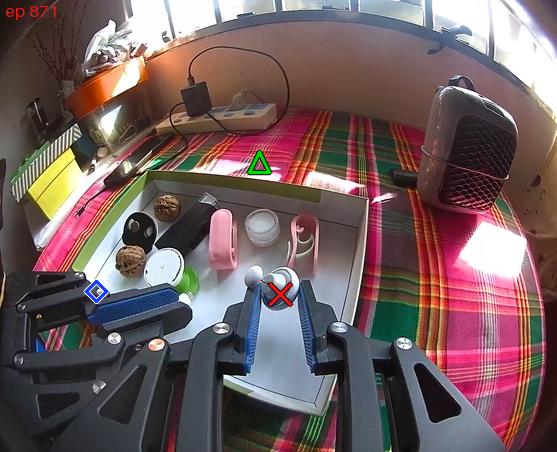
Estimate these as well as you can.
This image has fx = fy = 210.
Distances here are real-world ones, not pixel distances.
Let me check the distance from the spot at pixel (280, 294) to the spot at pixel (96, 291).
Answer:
Just about 4.2 inches.
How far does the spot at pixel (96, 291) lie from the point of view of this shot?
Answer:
Approximately 3.5 inches.
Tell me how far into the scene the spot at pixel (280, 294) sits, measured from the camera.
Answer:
Maybe 4.2 inches.
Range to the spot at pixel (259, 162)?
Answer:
Maybe 10.1 inches.
